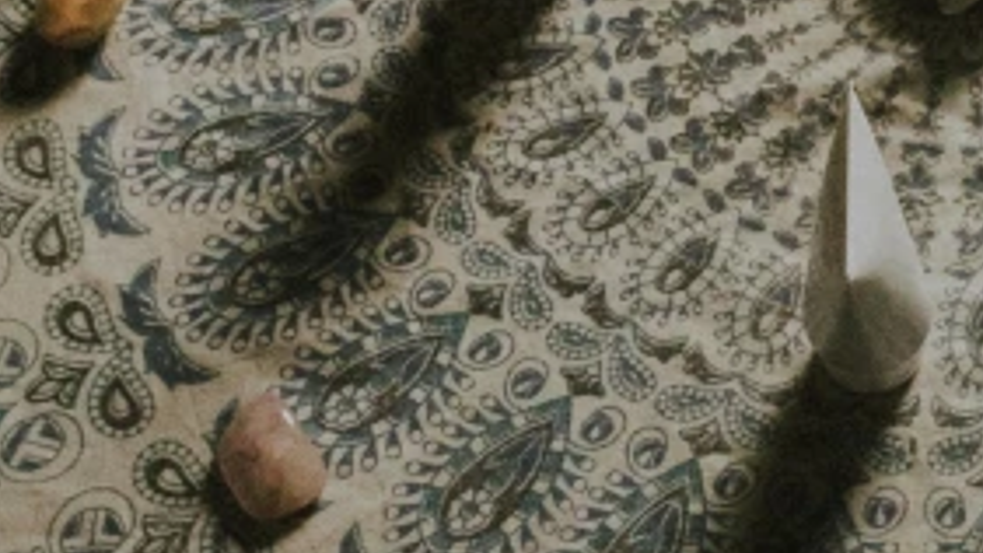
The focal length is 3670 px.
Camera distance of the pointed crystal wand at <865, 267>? Around 87.2 cm
